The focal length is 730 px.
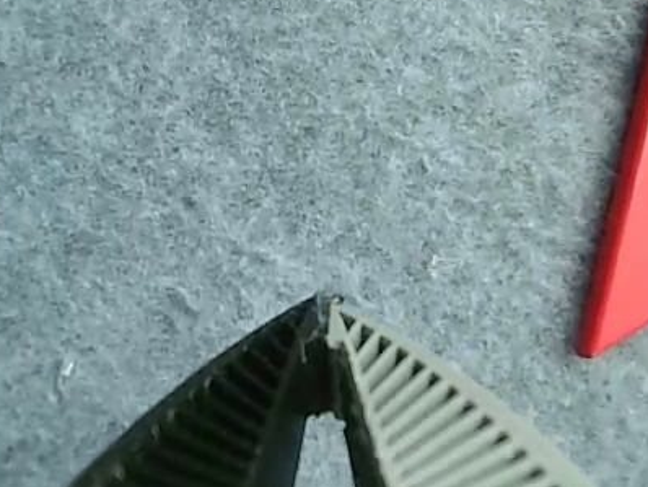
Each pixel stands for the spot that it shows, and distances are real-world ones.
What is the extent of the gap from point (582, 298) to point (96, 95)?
0.401ft

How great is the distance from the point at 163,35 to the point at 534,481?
13.0 cm

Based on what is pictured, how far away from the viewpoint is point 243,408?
106mm

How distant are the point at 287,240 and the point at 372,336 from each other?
0.179 ft

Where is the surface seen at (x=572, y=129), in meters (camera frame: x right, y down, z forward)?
(0.060, -0.028, 0.175)

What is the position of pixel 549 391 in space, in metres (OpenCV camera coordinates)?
(0.052, 0.034, 0.170)

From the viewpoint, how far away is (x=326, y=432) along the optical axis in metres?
0.165

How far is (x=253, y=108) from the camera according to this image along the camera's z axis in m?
0.171

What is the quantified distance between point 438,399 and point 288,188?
0.079m

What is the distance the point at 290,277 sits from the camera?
0.168 metres

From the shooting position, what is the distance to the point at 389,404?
0.338 ft

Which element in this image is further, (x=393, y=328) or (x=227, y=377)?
(x=393, y=328)

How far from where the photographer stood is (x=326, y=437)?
165mm

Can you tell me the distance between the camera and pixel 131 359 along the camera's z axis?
166mm

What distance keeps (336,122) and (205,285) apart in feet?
0.158

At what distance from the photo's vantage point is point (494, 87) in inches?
6.89

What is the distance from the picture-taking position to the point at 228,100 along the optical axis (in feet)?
0.562

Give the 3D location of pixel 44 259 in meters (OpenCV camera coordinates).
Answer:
(-0.061, 0.003, 0.166)

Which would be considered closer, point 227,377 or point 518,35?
point 227,377

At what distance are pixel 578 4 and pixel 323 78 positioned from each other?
0.219ft
